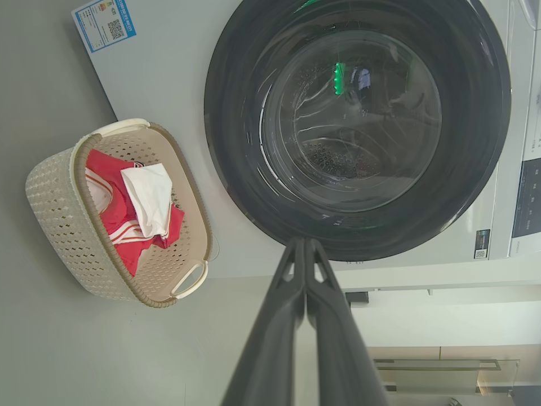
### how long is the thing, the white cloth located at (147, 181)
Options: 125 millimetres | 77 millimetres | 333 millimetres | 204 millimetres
125 millimetres

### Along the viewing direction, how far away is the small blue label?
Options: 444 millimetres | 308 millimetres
444 millimetres

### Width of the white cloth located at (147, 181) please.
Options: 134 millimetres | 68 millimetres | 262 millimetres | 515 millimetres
68 millimetres

